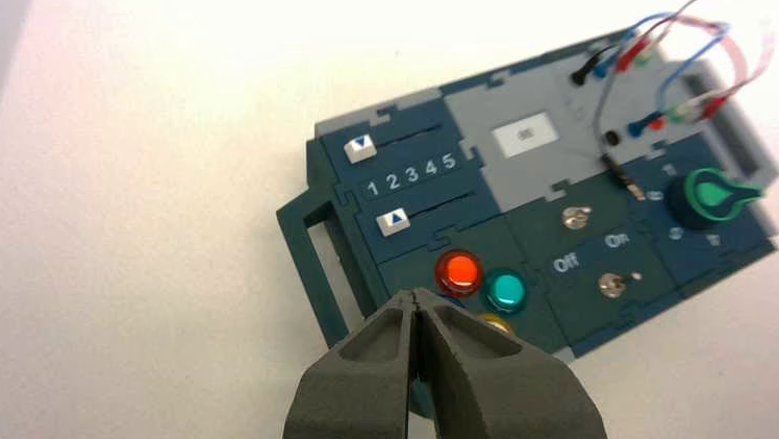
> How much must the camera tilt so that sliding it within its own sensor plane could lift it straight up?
70°
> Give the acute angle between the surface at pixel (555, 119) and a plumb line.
89°
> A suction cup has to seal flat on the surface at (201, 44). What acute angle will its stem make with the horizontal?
90°
